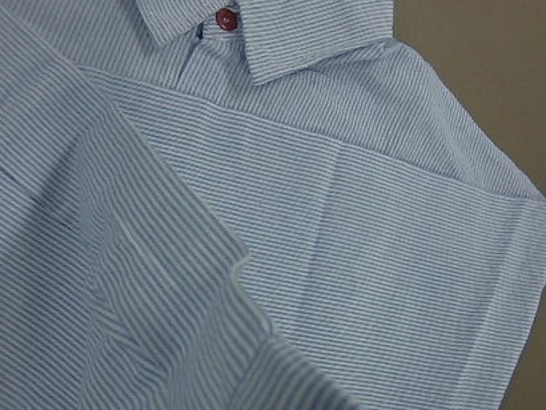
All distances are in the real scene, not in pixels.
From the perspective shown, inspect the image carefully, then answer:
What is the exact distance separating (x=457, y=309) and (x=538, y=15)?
0.22 metres

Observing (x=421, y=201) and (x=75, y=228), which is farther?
(x=421, y=201)

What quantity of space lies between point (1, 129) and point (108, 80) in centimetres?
5.7

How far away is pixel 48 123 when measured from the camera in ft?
0.99

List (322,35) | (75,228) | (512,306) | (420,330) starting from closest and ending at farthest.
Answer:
(75,228)
(322,35)
(420,330)
(512,306)

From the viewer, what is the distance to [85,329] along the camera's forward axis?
30.2 centimetres

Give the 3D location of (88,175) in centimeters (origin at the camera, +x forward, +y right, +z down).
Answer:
(29.4, -8.7, -1.4)

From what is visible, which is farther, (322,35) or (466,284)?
(466,284)

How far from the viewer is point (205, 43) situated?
0.34m

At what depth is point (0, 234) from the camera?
11.41 inches

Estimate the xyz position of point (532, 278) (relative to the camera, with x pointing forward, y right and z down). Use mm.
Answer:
(423, 179, 51)

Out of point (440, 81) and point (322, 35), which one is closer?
point (322, 35)

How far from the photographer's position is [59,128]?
30.4 cm

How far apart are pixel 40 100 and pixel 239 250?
135 mm

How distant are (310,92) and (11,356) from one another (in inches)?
8.34

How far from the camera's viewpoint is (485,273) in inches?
16.11

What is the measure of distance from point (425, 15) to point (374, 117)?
8.0 centimetres

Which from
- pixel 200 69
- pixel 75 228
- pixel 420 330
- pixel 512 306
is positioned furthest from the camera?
pixel 512 306

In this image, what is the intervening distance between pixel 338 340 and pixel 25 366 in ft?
0.55

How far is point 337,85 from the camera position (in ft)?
1.24

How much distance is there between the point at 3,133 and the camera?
11.55 inches

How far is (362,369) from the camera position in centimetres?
36.4

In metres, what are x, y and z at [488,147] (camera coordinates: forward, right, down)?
(0.421, 0.147, -0.039)
